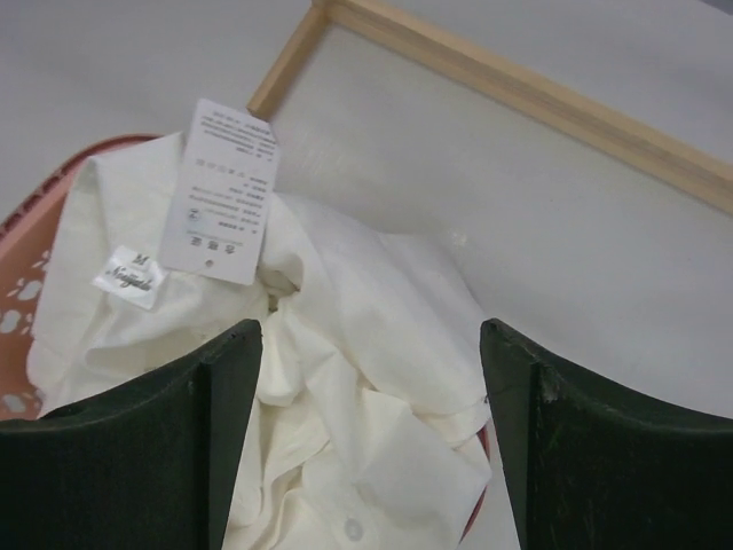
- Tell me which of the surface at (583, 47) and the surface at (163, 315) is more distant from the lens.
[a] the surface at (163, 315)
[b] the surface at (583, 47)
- [b]
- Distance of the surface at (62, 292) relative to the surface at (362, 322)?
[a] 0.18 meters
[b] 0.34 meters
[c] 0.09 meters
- [a]
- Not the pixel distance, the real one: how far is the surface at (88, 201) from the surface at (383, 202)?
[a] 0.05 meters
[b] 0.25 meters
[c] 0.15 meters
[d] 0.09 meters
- [b]
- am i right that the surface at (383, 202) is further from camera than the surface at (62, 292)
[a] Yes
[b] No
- [a]
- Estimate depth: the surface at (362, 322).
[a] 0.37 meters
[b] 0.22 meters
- [b]
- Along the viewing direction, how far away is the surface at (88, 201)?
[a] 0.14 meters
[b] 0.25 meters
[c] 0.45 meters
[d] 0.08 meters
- [b]
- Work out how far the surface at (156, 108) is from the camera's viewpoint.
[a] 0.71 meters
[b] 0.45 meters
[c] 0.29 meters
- [b]
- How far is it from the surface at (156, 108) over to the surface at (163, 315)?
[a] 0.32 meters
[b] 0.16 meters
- [a]
